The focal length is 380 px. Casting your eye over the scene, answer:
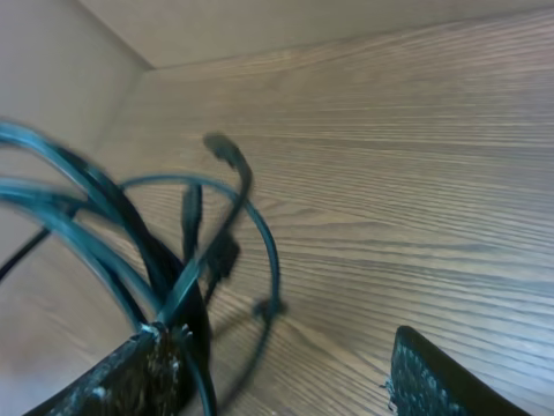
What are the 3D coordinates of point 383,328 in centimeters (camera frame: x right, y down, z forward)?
(9.3, 10.5, 32.3)

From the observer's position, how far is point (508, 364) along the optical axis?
0.855ft

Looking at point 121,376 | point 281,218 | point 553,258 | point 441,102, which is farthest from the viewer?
point 281,218

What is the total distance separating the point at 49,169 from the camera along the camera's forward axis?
82.3 cm

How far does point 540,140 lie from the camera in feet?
1.024

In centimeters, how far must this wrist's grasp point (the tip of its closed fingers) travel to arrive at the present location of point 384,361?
25.2

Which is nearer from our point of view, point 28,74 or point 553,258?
point 553,258

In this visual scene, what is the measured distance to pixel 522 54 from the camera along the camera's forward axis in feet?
1.167

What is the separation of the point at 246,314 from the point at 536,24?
1.385ft

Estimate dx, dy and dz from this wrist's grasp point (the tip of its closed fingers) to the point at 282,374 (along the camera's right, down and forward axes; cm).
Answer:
(0.3, 12.7, 26.6)

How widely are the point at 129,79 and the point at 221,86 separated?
0.374m

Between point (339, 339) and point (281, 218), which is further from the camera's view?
point (281, 218)

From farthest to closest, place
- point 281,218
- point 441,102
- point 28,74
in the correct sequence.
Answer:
point 28,74 > point 281,218 > point 441,102

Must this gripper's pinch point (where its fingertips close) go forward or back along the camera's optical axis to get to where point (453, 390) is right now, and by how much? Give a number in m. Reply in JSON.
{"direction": "back", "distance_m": 0.033}

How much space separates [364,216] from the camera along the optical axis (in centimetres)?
38.2

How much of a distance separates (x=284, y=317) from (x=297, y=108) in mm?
285

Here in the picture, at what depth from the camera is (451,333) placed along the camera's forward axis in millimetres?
290

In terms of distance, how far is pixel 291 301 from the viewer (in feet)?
1.283

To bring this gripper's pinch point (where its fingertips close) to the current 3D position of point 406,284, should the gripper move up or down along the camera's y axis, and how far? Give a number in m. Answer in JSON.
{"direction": "down", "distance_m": 0.033}

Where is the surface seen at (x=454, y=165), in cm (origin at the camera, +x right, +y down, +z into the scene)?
(16.8, -4.0, 34.9)

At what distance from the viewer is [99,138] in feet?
2.935

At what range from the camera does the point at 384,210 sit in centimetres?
37.2

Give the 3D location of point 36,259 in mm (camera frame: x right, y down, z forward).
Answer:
(-514, 110, 810)

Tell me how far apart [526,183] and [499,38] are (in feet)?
0.569

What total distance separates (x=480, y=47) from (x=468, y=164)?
142 millimetres

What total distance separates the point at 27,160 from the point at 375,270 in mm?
773

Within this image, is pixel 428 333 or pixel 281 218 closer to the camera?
pixel 428 333
